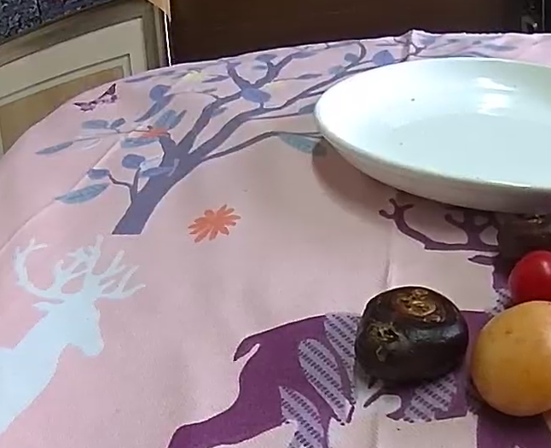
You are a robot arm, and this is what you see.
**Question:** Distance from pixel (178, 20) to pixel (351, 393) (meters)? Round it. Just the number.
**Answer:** 1.20

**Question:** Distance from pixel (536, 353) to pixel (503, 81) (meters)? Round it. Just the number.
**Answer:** 0.34

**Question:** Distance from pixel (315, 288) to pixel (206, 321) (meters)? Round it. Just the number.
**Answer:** 0.05

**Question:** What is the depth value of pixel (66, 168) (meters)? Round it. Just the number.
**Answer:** 0.45

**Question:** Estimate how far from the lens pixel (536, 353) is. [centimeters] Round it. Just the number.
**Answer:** 15

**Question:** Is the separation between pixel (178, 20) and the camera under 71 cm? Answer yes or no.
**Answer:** No.

